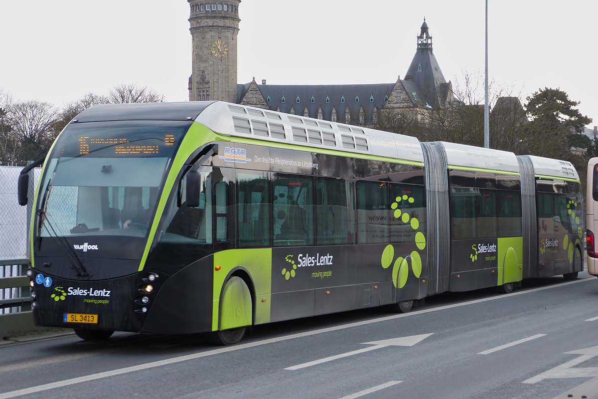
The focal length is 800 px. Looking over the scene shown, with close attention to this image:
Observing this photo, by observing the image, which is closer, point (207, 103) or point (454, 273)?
point (207, 103)

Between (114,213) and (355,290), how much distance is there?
490 cm

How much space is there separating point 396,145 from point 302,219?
155 inches

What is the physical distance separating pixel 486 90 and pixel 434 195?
17.6 metres

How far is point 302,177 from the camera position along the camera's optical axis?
11.6 meters

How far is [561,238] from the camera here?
21.6 m

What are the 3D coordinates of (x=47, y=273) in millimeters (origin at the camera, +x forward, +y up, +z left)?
(9352, -867, 2947)

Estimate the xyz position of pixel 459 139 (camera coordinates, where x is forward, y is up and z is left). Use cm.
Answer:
(4269, 321, -860)

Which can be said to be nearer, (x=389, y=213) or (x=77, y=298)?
(x=77, y=298)

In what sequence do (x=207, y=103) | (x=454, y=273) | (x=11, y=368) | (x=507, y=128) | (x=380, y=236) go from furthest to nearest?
(x=507, y=128) → (x=454, y=273) → (x=380, y=236) → (x=207, y=103) → (x=11, y=368)

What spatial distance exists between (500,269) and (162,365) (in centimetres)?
1141

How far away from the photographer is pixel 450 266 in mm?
16359

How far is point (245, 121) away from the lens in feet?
34.6

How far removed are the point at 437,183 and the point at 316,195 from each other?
4.88 metres

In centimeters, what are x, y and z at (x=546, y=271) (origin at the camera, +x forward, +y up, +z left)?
(2066, -185, -642)

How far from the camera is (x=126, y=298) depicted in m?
9.01

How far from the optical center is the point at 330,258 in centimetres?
1217

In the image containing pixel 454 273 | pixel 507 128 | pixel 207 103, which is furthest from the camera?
pixel 507 128

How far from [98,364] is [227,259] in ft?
6.75

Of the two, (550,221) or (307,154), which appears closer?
(307,154)

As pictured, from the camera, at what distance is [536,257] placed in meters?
20.2

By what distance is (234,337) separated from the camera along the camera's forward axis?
10.3 metres

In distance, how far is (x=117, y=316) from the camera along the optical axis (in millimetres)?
9016
